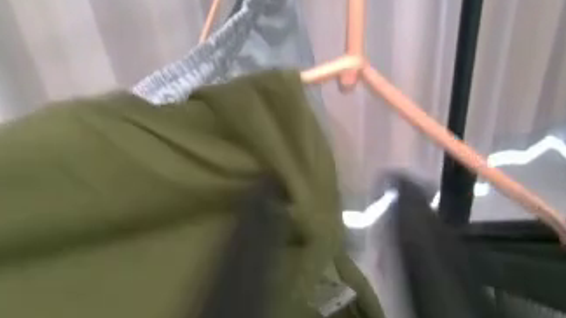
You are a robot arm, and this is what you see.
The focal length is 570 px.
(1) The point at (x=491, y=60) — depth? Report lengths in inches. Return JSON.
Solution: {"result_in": 62.4}
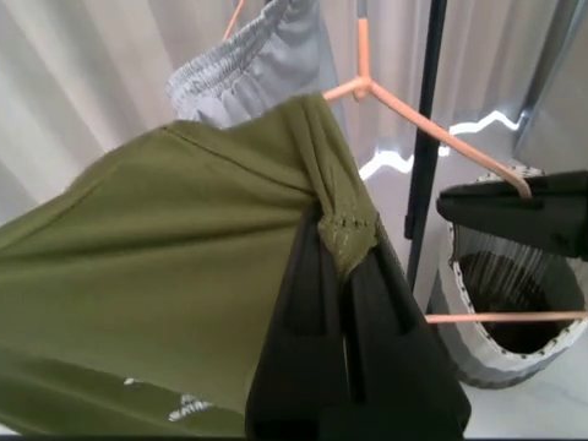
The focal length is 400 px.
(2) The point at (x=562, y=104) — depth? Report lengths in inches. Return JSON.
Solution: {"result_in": 60.1}
